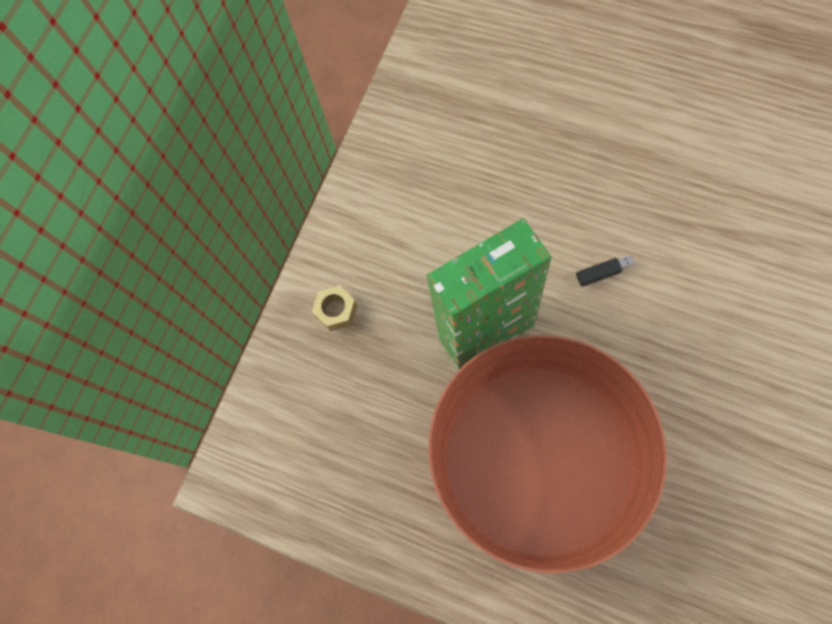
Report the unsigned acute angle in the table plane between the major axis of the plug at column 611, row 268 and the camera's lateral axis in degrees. 19
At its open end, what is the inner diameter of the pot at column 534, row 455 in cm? 16.2
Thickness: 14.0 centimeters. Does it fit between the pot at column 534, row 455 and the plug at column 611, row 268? No.
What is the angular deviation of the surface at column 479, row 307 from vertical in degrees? 1
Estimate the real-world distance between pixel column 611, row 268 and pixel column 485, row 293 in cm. 19.5
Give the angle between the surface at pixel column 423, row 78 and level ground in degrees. 0
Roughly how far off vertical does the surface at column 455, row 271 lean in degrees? 90
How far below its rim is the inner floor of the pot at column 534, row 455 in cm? 6.7
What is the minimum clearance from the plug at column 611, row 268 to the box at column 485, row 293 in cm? 5.2
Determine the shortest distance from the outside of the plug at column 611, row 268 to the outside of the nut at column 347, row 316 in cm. 18.9
